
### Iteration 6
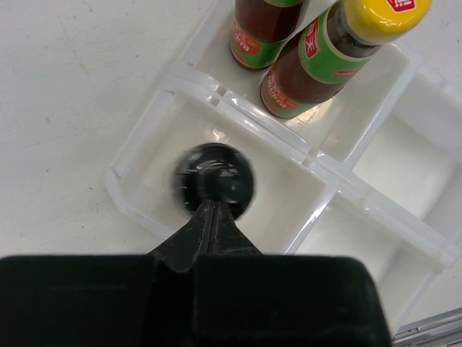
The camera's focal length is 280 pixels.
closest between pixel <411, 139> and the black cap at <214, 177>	The black cap at <214, 177>.
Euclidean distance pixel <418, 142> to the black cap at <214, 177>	28 cm.

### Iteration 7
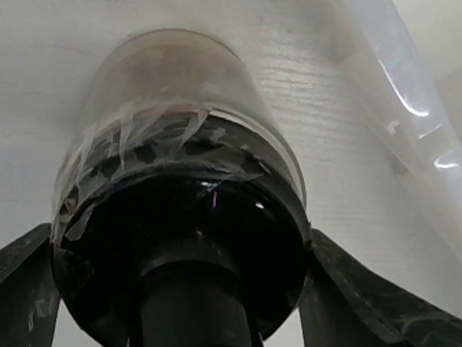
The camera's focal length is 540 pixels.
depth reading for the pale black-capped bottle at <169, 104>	13 cm.
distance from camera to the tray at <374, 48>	13 cm.
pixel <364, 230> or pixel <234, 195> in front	Pixel <234, 195>.
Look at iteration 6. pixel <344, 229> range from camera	32 cm.

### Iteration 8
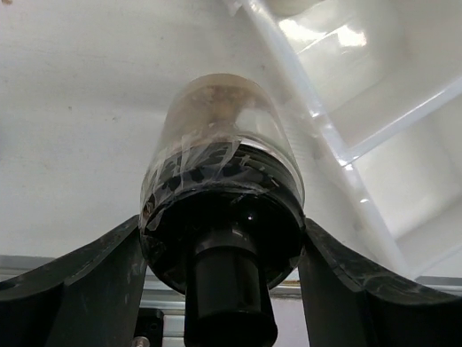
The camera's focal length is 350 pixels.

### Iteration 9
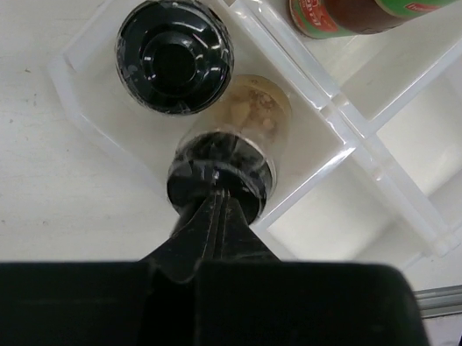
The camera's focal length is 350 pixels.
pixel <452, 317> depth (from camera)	42 cm.
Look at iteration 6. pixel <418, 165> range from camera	32 cm.
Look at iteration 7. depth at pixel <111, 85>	16 cm.
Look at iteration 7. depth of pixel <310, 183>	23 cm.
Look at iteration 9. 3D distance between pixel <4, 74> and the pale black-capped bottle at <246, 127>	21 cm.
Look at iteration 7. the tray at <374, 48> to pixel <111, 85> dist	8 cm.
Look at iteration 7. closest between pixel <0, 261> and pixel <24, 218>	Pixel <0, 261>.
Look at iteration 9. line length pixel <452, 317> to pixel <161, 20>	47 cm.
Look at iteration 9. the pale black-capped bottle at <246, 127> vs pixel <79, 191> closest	The pale black-capped bottle at <246, 127>.
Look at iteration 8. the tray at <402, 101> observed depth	23 cm.
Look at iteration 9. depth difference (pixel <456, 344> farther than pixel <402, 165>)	11 cm.
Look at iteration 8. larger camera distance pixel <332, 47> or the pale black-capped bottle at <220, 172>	Pixel <332, 47>.
